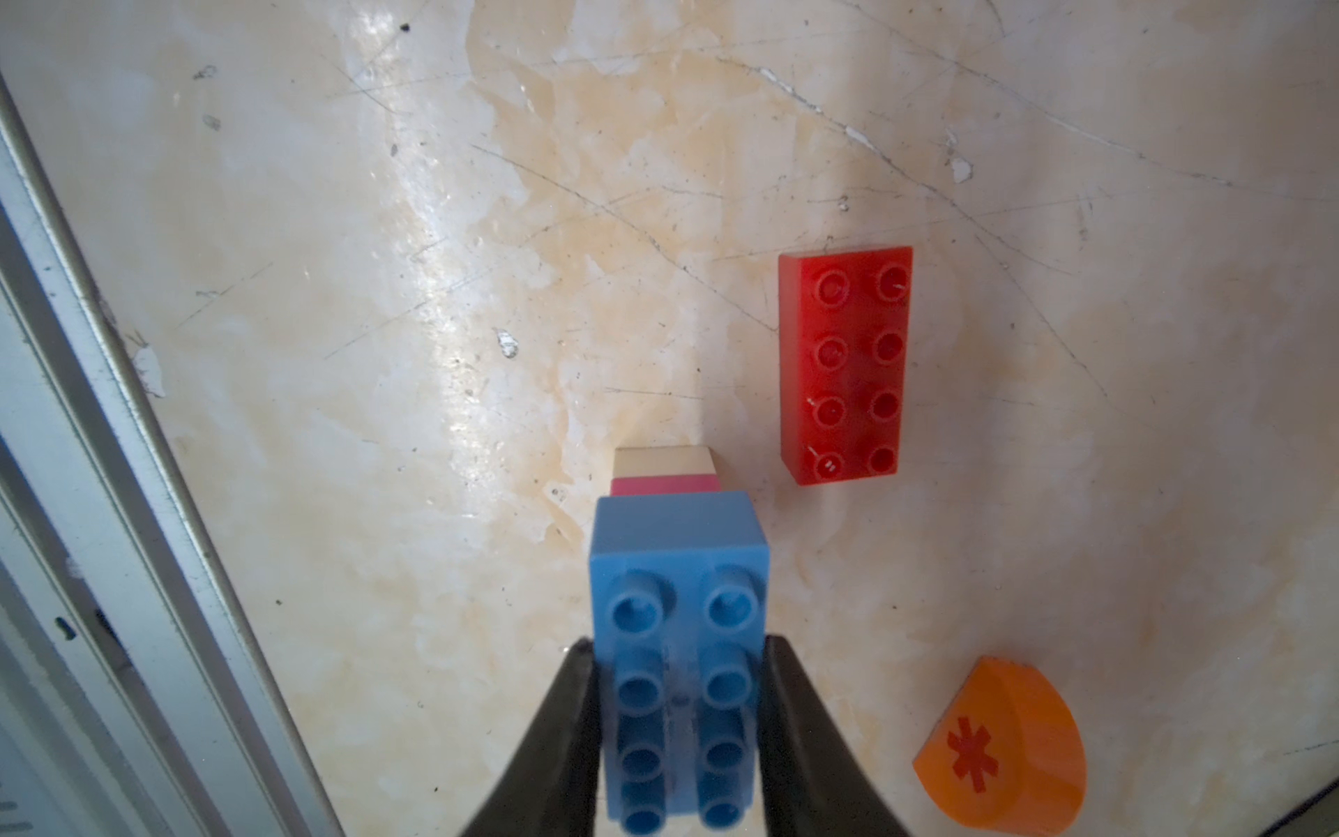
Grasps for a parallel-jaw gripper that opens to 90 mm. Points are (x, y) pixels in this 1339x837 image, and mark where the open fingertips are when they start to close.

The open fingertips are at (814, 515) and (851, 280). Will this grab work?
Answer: No

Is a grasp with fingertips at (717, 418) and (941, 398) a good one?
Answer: Yes

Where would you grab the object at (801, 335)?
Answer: [[747, 373], [916, 352]]

